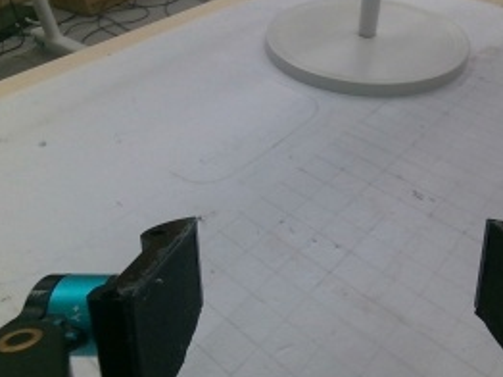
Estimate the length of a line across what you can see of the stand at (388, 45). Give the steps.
Actual span ≈ 20.4 cm
Edge pixels: (265, 45), (469, 45)
Span in the image = 469 - 265 = 204 px
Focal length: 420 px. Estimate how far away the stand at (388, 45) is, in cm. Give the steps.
Distance = focal length · actual span / span in the image = 420 · 20.4 / 204 = 42.0 cm
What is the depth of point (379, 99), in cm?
36.8
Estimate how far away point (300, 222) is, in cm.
26.6
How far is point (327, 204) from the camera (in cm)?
27.7
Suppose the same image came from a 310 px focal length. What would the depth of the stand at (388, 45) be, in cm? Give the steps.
Distance = focal length · actual span / span in the image = 310 · 20.4 / 204 = 31.0 cm
